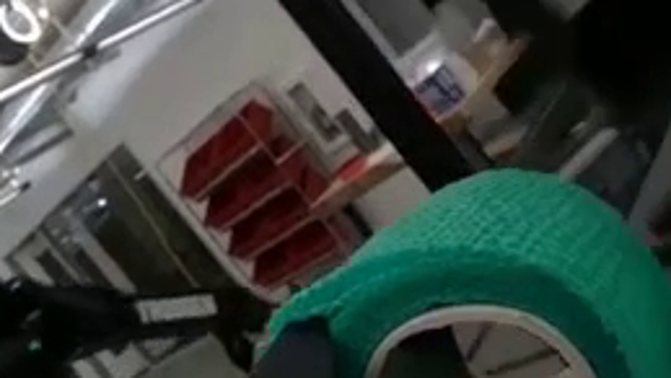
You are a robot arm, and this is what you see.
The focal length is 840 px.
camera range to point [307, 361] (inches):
3.4
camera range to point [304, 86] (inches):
198.5
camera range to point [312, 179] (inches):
199.0
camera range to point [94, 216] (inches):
209.3
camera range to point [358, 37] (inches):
28.0
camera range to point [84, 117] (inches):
207.8
